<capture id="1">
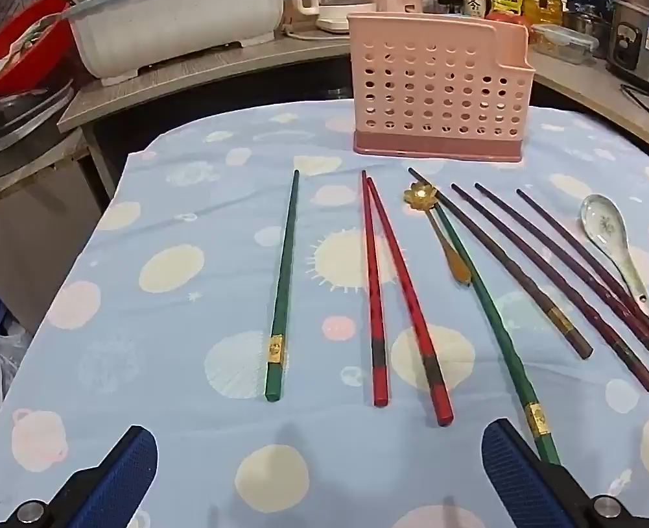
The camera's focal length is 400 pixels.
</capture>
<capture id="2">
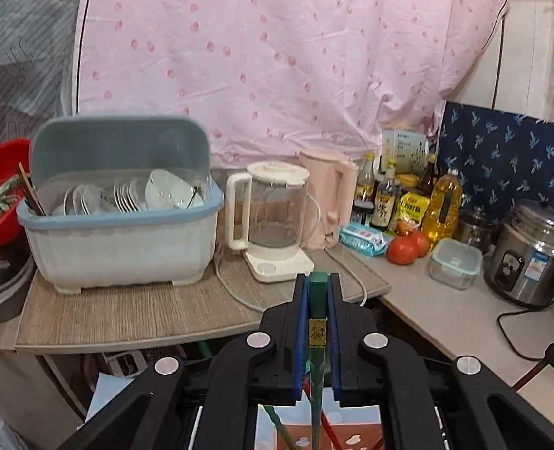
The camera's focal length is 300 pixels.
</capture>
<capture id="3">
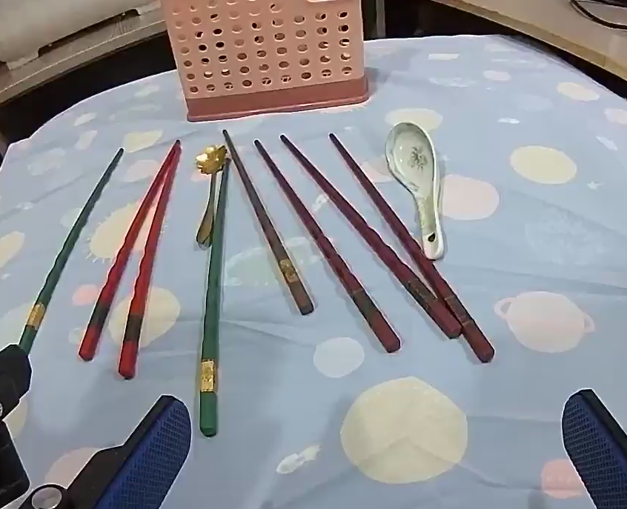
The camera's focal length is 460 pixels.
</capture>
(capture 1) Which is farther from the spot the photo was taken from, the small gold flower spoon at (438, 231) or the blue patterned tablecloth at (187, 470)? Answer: That would be the small gold flower spoon.
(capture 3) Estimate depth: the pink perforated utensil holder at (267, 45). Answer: Around 38.7cm.
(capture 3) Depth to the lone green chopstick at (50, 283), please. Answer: 29.1cm from the camera.
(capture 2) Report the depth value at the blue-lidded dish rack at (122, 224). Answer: About 44.3cm from the camera.
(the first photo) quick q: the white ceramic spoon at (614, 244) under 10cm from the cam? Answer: No.
